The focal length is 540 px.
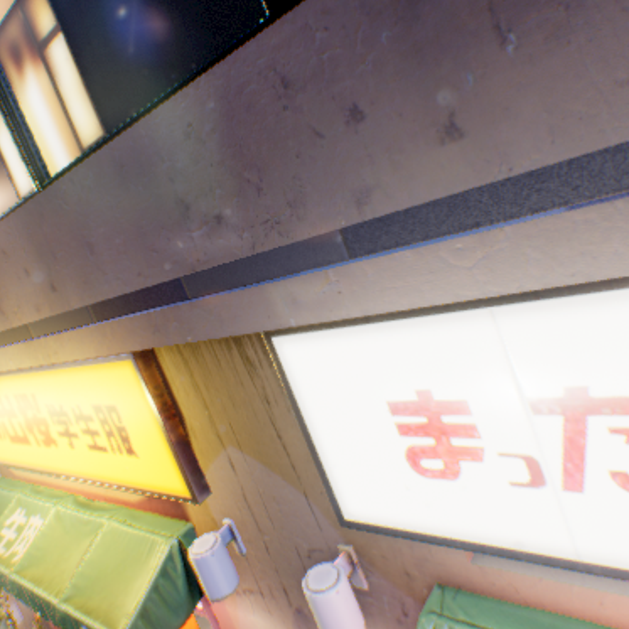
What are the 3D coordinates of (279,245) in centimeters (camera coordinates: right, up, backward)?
(-19, 36, -272)

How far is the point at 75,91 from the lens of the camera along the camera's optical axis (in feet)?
13.5

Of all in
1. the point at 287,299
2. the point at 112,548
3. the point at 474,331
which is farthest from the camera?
the point at 112,548

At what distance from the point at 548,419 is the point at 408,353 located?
640mm

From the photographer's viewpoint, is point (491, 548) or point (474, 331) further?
point (491, 548)

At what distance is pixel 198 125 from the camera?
2.69 m

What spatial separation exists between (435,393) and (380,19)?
1681 millimetres

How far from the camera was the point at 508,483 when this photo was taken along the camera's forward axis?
2688 millimetres

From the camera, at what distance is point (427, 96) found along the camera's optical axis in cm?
200

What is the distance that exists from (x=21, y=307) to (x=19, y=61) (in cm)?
224

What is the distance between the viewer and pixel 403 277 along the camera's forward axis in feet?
7.84

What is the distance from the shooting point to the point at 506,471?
2663mm

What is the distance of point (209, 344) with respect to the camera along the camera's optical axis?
3863mm

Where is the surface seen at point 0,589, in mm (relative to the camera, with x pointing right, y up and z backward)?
(-5597, -4840, -9489)

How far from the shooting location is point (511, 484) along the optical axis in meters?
2.68

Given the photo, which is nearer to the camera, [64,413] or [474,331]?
[474,331]

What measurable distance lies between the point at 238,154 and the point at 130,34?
1.78 metres

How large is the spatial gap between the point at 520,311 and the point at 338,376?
1.08 m

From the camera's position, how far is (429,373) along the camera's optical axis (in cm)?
268

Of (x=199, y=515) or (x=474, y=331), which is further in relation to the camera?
(x=199, y=515)

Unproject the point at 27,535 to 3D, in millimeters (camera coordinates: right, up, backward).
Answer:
(-3622, -2749, -6693)

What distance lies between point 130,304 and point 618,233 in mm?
2973

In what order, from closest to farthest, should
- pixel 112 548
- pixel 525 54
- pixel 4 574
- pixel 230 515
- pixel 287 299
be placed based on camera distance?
pixel 525 54
pixel 287 299
pixel 230 515
pixel 112 548
pixel 4 574
